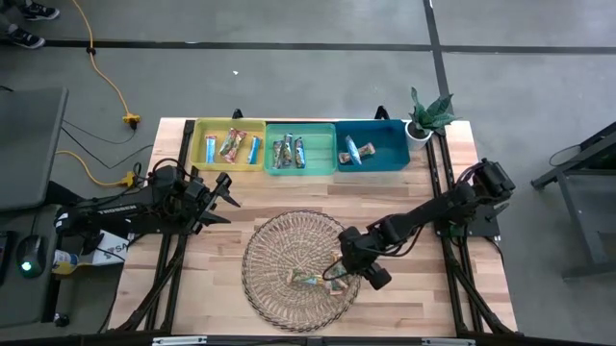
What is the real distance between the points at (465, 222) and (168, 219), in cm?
89.6
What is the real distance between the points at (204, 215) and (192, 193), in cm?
7.0
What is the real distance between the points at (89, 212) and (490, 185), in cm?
99.3
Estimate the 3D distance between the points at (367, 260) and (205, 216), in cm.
44.9
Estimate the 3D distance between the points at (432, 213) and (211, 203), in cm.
57.1
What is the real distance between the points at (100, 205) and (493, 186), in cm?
97.4
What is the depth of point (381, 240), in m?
0.764
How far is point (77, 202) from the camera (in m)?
0.809
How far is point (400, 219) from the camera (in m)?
0.735
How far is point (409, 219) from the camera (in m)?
0.726
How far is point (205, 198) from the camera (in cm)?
84.9
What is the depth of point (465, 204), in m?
0.663
